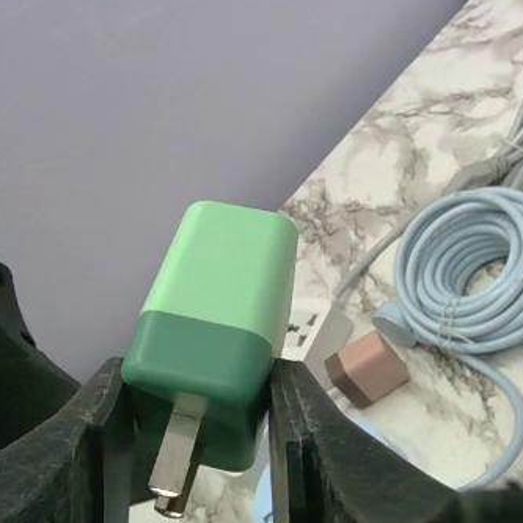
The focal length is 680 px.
Rebuilding this photo as paper cutout layers, should the pink-brown plug adapter at pixel <368, 371> be placed in front of the green adapter at pixel <206, 343>?
Answer:
no
Which direction word would mislead someone about where the green adapter at pixel <206, 343> is relative to the pink-brown plug adapter at pixel <368, 371>, left or right?
Answer:
right
If two balls were rolled at equal speed straight from the camera, one to the pink-brown plug adapter at pixel <368, 371> and one to the green adapter at pixel <206, 343>, which object would be hit first, the pink-brown plug adapter at pixel <368, 371> or the green adapter at pixel <206, 343>?
Answer:
the green adapter
